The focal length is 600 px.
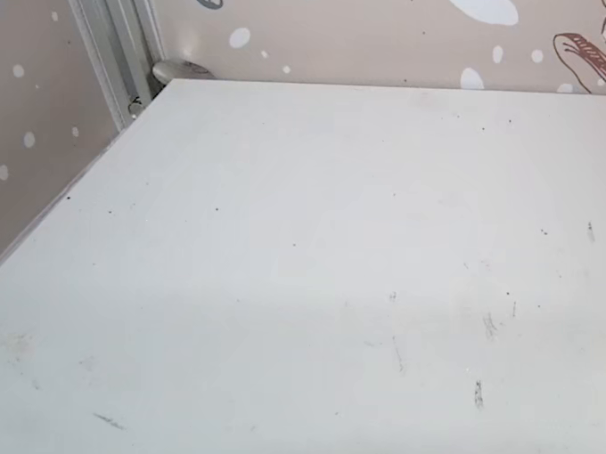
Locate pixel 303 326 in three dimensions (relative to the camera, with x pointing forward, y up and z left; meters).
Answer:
(0.279, -0.042, -0.003)

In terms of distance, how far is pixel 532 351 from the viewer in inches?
9.53

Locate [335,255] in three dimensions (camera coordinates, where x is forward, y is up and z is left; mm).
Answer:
(312, -13, -19)

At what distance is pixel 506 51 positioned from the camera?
17.53 inches

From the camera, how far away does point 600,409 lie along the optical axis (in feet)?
0.70

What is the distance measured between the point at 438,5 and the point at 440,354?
0.29 meters

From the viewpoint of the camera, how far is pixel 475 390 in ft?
0.77

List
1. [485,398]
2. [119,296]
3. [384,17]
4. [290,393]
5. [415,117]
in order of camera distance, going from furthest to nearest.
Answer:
[384,17] → [415,117] → [119,296] → [290,393] → [485,398]

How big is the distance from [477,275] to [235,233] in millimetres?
131

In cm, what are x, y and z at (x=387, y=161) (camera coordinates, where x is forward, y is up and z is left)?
(36.9, 3.8, -5.4)

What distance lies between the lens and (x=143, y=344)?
28.9cm

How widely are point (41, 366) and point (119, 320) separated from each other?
0.03 m

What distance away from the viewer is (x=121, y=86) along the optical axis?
0.52m

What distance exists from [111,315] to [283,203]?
0.10 meters

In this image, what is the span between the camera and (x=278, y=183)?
368 millimetres

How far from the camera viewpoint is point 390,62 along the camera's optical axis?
18.89 inches

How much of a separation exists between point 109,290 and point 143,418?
8.0cm

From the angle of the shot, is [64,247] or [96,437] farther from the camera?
[64,247]

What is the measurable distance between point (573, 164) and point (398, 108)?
13.1 cm

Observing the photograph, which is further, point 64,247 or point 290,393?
point 64,247

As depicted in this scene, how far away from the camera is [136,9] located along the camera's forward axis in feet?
1.66

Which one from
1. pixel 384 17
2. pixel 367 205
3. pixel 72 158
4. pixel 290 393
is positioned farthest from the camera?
pixel 72 158

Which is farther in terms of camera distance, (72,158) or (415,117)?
(72,158)
